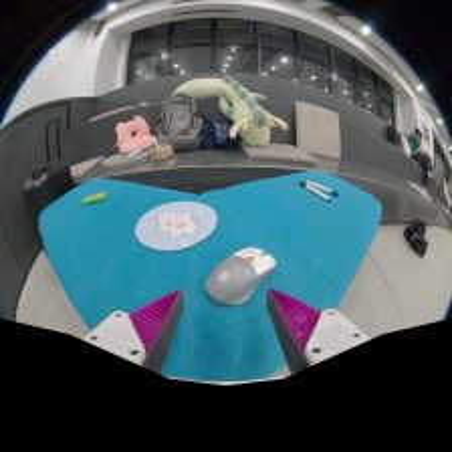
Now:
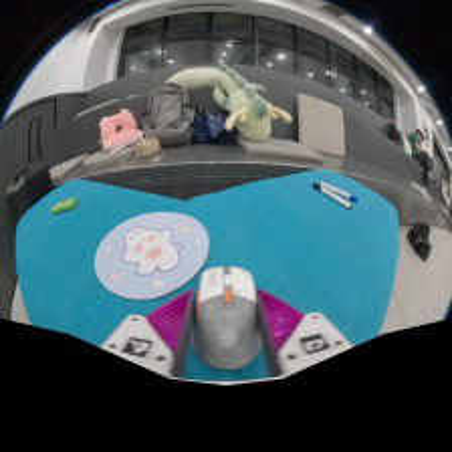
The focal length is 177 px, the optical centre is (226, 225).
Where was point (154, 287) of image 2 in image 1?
[181, 243]
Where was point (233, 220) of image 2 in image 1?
[234, 207]
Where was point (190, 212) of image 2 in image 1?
[204, 202]
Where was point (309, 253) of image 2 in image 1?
[286, 227]
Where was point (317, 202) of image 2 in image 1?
[301, 196]
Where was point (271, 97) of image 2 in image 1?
[270, 106]
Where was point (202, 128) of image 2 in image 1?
[210, 135]
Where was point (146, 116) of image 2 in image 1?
[159, 123]
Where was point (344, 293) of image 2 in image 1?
[310, 252]
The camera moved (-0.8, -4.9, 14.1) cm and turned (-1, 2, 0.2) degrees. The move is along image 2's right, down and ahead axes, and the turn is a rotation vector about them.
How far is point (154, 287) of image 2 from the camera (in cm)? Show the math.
In image 1: (181, 243)
Lens distortion: too large to triangulate
Depth by eye ≈ 20.6 cm
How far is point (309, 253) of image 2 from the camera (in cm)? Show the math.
In image 1: (286, 227)
Lens distortion: too large to triangulate
Depth by eye ≈ 27.0 cm
